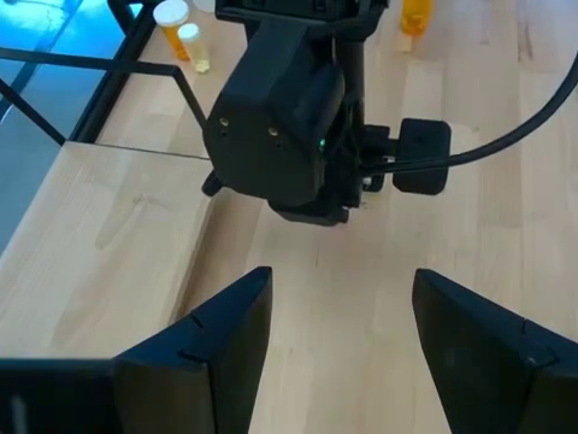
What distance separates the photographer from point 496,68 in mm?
495

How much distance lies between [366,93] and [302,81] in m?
0.345

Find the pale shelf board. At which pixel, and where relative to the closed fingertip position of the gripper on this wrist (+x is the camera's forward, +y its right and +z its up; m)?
[101,229], offset (0.298, -0.206, 0.007)

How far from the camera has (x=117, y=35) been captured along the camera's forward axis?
1.873m

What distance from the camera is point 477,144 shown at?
44.9 cm

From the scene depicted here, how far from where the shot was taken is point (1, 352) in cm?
36.3

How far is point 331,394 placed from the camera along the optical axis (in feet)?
1.164

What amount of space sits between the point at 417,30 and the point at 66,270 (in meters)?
0.523

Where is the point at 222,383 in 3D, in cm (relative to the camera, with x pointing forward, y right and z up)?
(6.6, -1.1, -2.8)

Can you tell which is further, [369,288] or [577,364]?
[369,288]

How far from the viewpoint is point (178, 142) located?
19.72 inches

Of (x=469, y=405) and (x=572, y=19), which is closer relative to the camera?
(x=469, y=405)

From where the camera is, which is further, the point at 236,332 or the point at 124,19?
the point at 124,19

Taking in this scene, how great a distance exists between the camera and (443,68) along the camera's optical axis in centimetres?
50.6

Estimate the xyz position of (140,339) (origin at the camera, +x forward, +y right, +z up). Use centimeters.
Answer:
(35.4, -13.3, -10.9)

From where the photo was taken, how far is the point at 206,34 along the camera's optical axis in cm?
58.4

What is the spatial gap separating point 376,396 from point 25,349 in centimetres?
32.1

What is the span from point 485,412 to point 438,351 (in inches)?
0.75
